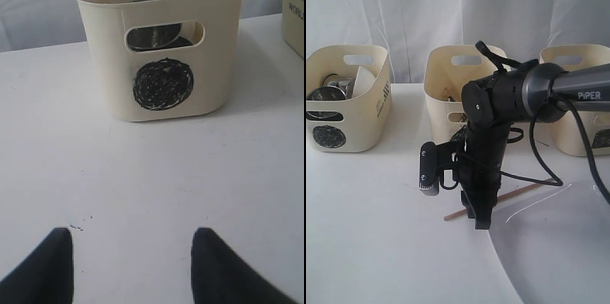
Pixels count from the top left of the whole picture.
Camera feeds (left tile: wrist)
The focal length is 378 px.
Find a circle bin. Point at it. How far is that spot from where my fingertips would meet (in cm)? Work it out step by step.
Where the fingertips would meet: at (132, 254), depth ≈ 12.0 cm
Circle bin: at (106, 78), depth ≈ 39.4 cm
Ahead = object depth - fingertip depth = 39.4 - 12.0 = 27.4 cm
Right of the fingertips ≈ -2.3 cm
Down from the fingertips ≈ -11.0 cm
Distance = √(ahead² + right² + down²) = √(27.4² + (-2.3)² + (-11.0)²) = 29.6 cm
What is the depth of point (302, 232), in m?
0.290
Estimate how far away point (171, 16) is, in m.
0.334
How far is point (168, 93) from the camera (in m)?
0.397
